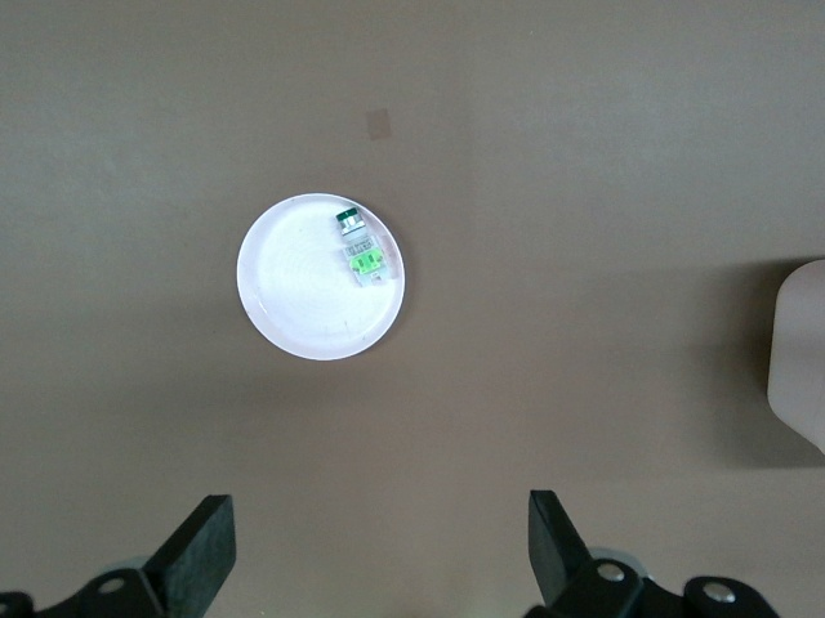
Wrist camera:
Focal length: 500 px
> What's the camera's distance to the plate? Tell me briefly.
The camera is 56.5 centimeters from the plate.
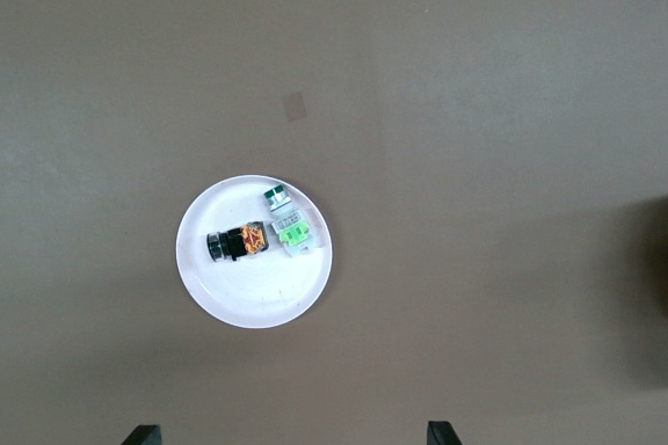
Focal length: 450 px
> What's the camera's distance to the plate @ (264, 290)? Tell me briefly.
The camera is 55.4 centimeters from the plate @ (264, 290).
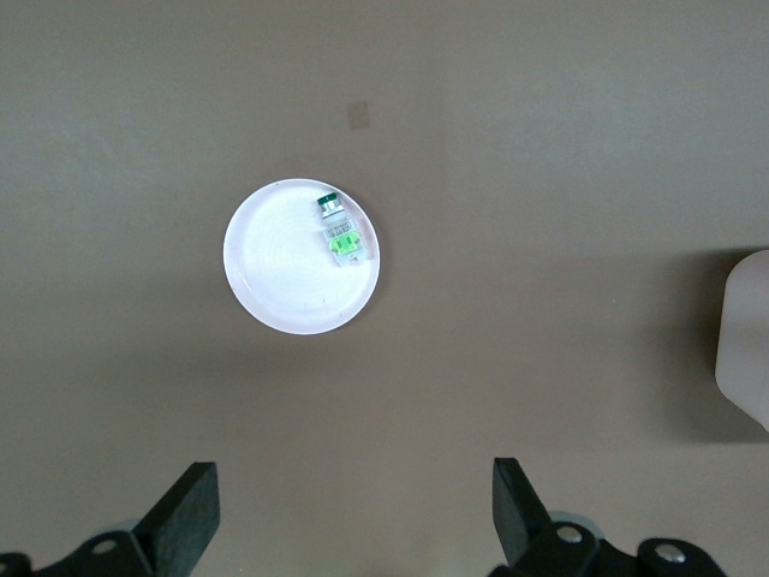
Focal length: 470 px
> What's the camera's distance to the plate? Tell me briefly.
The camera is 56.5 centimeters from the plate.
